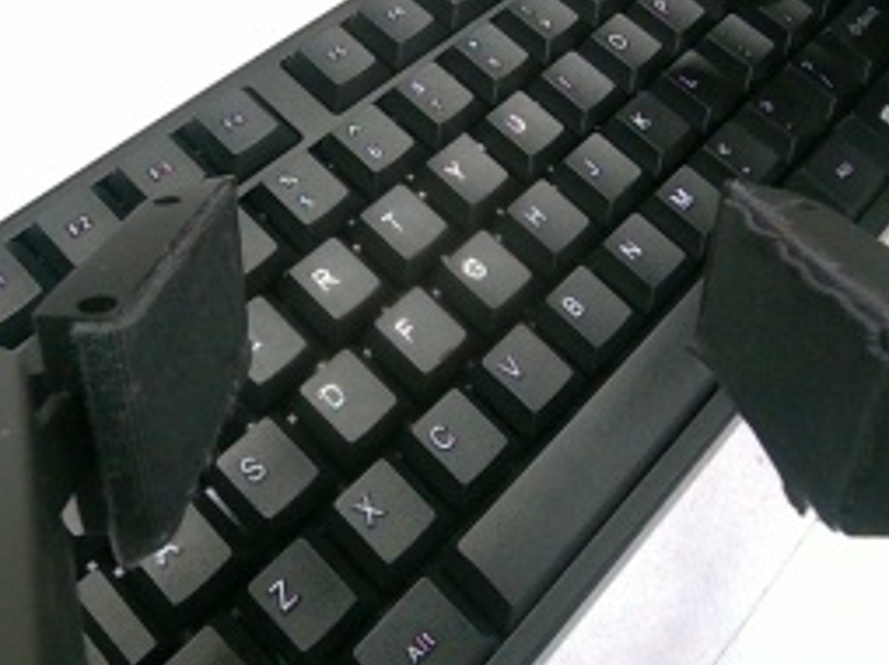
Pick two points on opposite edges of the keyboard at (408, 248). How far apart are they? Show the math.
Actual size ≈ 13.0 cm
Endpoints: (278, 46), (610, 561)
Apparent size = √((610 - 278)² + (561 - 46)²) = 613 px
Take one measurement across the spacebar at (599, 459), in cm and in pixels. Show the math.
Actual size ≈ 1.6 cm
Endpoints: (564, 427), (629, 486)
Apparent size = √((629 - 564)² + (486 - 427)²) = 88 px
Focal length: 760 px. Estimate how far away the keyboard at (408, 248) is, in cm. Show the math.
Depth = focal length × actual size / apparent size = 760 × 13.0 / 613 = 16.1 cm
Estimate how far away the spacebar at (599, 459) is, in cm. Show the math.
Depth = focal length × actual size / apparent size = 760 × 1.6 / 88 = 13.8 cm
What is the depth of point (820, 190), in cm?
17.2
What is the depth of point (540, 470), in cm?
13.7
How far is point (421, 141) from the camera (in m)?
0.17
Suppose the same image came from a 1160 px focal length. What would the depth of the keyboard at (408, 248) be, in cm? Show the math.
Depth = focal length × actual size / apparent size = 1160 × 13.0 / 613 = 24.6 cm
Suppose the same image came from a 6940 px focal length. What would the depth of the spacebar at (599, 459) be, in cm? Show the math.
Depth = focal length × actual size / apparent size = 6940 × 1.6 / 88 = 126.2 cm
